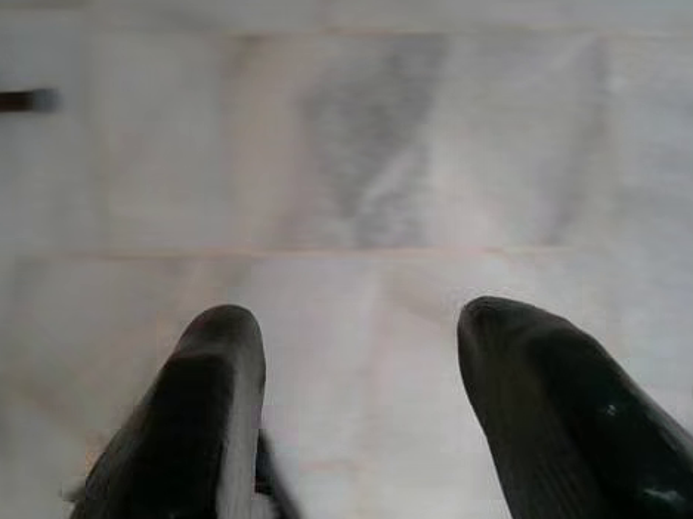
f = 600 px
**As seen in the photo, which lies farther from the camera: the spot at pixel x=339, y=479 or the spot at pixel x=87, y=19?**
the spot at pixel x=87, y=19

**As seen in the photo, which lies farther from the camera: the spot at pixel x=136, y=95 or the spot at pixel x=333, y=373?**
the spot at pixel x=136, y=95

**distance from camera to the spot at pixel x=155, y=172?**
approximately 737 mm

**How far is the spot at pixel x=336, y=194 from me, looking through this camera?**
approximately 682 mm

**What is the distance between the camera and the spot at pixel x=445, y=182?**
approximately 686 mm

